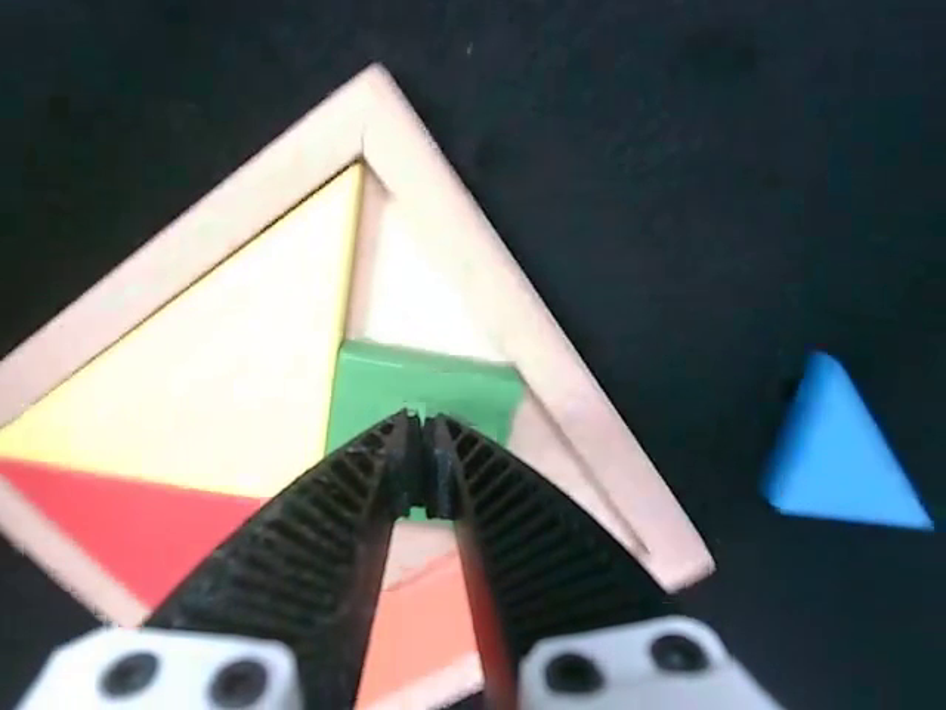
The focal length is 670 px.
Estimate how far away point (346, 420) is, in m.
0.14
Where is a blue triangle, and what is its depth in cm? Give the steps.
Pixel: (835, 469)
Endpoints: (770, 501), (882, 436)
Span in pixels = √((882 − 770)² + (501 − 436)²) = 129 px
True span ≈ 2.6 cm
Depth = focal length × true span ÷ span in pixels = 670 × 2.6 ÷ 129 = 13.5 cm
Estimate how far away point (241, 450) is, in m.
0.14
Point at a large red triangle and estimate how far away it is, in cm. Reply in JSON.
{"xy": [150, 533], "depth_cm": 14.6}
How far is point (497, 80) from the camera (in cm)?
11.8
